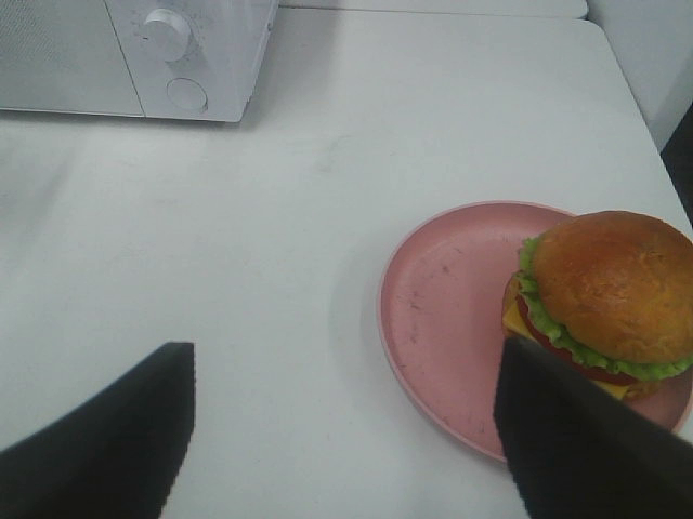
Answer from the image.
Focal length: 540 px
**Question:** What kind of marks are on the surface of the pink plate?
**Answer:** Small dark smudges

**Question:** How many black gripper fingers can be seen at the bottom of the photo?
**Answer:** There are two black gripper fingers.

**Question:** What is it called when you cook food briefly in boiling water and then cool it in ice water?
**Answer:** Blanching

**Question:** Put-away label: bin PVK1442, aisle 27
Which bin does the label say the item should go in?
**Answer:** Bin PVK1442

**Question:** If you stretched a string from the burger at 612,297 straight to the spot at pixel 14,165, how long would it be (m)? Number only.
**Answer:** 0.495

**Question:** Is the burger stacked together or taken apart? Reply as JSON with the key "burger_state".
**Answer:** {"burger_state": "stacked together"}

